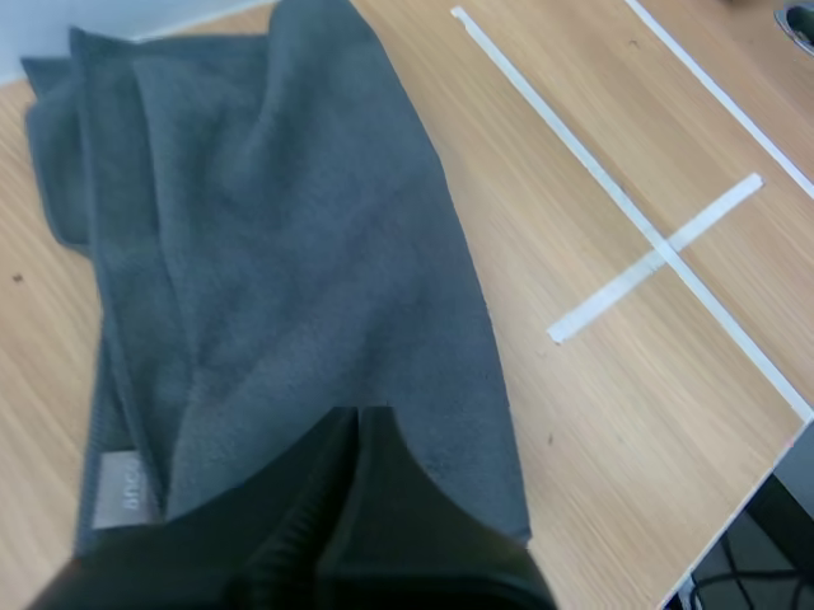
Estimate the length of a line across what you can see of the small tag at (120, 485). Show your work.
Actual span ≈ 3.1 cm
Endpoints: (117, 451), (125, 524)
Apparent span = √((125 − 117)² + (524 − 451)²) = 73 px
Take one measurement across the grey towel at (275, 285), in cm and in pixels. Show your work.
Actual span ≈ 17.7 cm
Endpoints: (103, 306), (471, 262)
Apparent span = √((471 − 103)² + (306 − 262)²) = 371 px
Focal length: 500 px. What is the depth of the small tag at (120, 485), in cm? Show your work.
Depth = focal length × actual span ÷ apparent span = 500 × 3.1 ÷ 73 = 21.2 cm
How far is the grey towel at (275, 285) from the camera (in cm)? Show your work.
Depth = focal length × actual span ÷ apparent span = 500 × 17.7 ÷ 371 = 23.9 cm
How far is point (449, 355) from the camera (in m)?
0.243
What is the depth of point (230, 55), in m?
0.301
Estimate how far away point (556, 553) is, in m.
0.258
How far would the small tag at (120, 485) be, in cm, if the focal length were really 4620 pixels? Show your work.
Depth = focal length × actual span ÷ apparent span = 4620 × 3.1 ÷ 73 = 196.2 cm
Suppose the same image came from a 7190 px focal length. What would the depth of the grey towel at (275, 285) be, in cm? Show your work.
Depth = focal length × actual span ÷ apparent span = 7190 × 17.7 ÷ 371 = 343.0 cm
